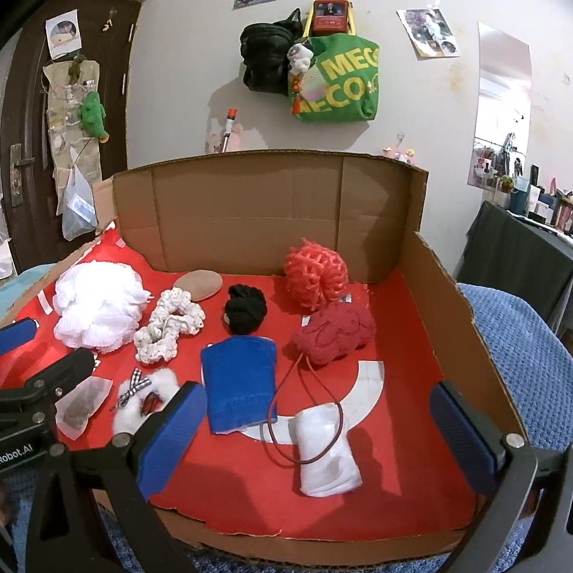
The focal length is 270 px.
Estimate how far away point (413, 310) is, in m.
0.218
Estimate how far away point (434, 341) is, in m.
0.173
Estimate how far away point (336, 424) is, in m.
0.135
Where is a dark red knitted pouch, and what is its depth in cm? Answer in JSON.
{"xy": [334, 335], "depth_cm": 18.8}
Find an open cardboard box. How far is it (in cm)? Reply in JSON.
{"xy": [246, 212], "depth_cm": 26.2}
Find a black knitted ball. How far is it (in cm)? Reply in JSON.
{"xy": [246, 309], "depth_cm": 20.7}
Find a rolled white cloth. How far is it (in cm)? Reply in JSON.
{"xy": [326, 471], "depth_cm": 11.1}
